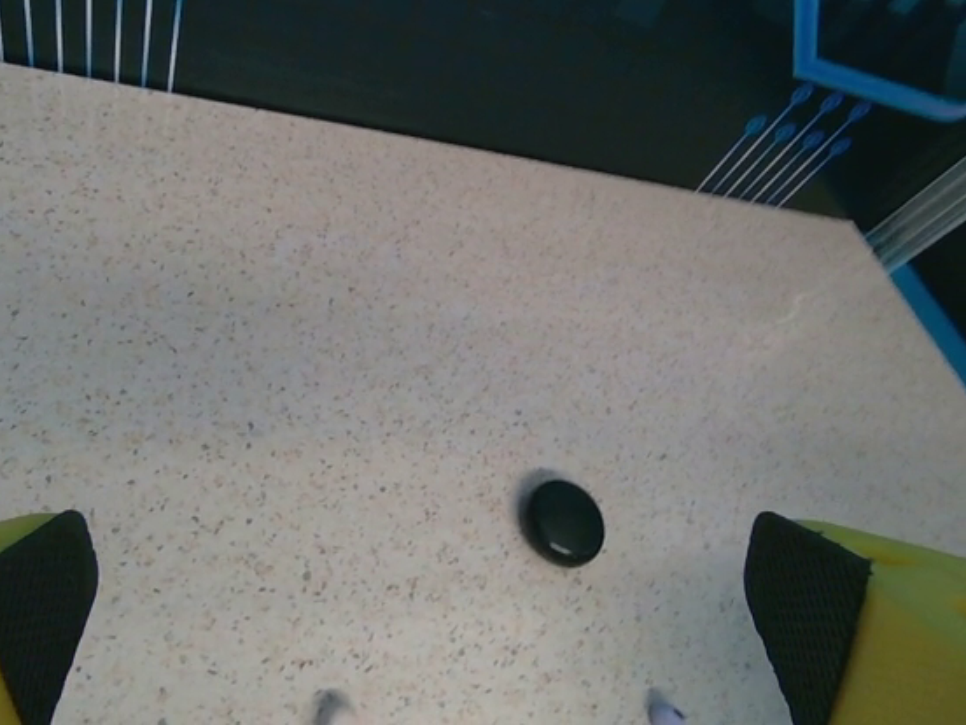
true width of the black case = 50 mm
